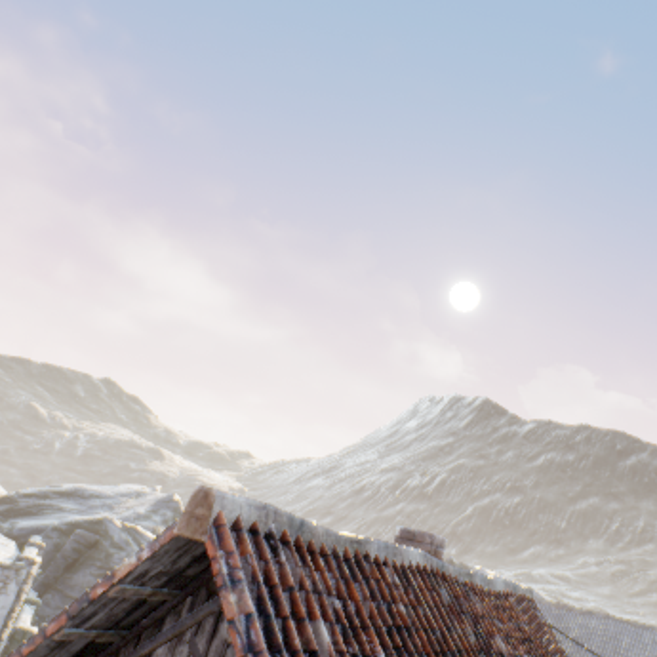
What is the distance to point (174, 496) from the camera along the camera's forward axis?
4300 cm

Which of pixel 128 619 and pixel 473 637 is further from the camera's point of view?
pixel 473 637

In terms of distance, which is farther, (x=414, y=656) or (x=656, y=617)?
(x=656, y=617)

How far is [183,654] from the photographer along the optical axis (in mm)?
4828

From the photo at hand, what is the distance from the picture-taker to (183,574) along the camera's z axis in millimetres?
4867

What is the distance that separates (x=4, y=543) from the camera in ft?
108

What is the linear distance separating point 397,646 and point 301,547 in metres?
1.19

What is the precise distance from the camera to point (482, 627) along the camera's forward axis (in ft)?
23.4

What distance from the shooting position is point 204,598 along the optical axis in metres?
4.93

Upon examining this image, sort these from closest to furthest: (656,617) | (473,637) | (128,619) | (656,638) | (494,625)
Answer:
(128,619)
(473,637)
(494,625)
(656,638)
(656,617)

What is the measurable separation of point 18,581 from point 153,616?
2145 centimetres

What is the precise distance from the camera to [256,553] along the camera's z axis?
449 cm

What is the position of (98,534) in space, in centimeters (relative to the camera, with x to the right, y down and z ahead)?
(-1119, 1029, 3431)

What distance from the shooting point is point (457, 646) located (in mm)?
6156

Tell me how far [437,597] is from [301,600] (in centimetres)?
252

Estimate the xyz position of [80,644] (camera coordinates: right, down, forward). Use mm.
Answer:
(-1713, 2266, 4982)

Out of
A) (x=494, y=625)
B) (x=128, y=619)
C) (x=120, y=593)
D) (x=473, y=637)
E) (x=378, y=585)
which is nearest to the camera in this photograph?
(x=120, y=593)

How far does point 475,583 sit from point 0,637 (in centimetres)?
2071

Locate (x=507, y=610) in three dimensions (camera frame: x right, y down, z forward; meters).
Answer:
(2.56, 3.86, 8.46)

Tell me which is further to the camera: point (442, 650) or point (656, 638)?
point (656, 638)

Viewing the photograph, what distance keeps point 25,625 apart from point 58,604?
29.8 ft

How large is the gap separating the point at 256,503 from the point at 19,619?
25785mm

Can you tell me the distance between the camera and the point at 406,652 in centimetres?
530
